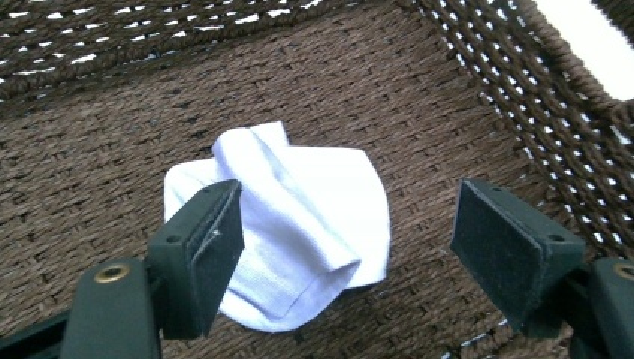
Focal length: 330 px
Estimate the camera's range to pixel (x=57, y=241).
From the viewpoint of this photo, pixel (x=57, y=241) is 17 cm away.
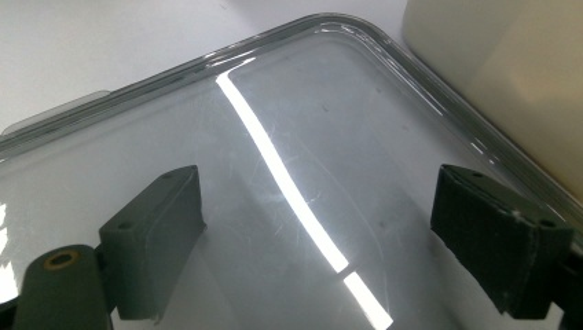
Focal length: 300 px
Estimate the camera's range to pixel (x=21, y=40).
From the viewpoint of this photo, pixel (x=21, y=40) is 15 cm away.
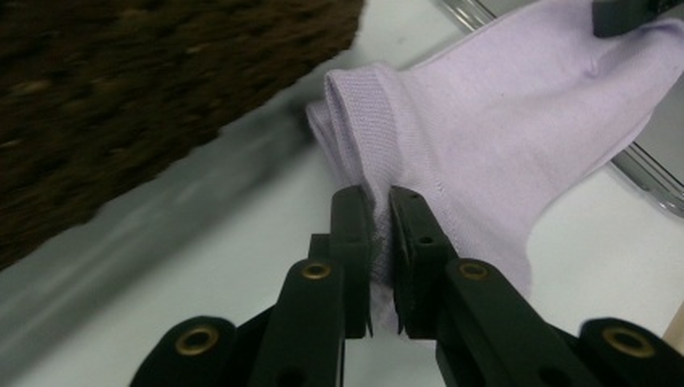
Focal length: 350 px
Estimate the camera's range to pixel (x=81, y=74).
From the viewpoint of this photo, pixel (x=81, y=74) is 8 cm away.
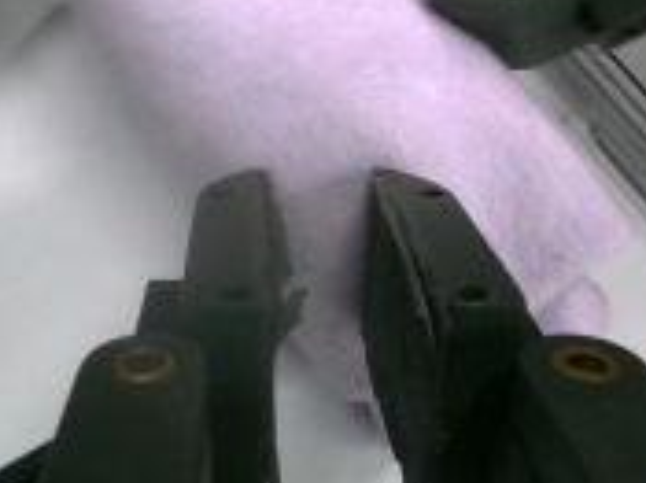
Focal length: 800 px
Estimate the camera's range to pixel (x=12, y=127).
From the viewpoint of this photo, pixel (x=12, y=127) is 12 cm away.
